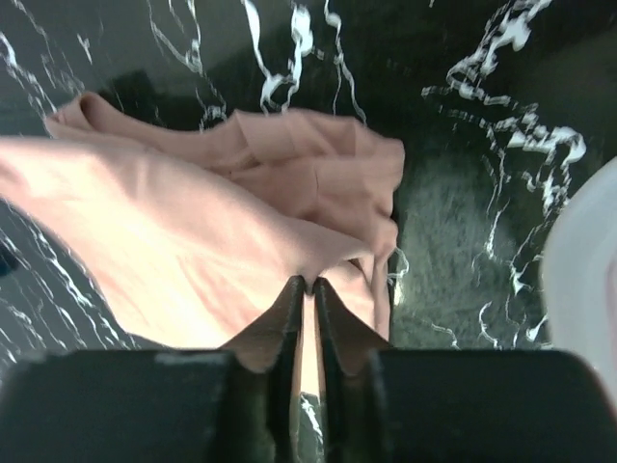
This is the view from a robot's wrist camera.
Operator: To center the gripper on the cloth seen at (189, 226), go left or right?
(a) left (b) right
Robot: (a)
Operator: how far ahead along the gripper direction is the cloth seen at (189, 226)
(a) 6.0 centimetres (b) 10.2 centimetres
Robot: (a)
